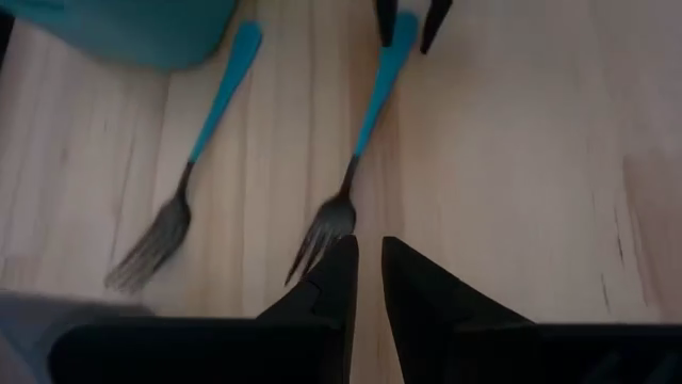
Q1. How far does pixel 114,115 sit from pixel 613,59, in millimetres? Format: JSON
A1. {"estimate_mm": 296}

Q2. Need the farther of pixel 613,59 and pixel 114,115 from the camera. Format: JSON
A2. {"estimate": "pixel 114,115"}

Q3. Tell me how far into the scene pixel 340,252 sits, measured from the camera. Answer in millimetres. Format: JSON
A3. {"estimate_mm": 91}

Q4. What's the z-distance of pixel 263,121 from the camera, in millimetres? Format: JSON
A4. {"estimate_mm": 204}

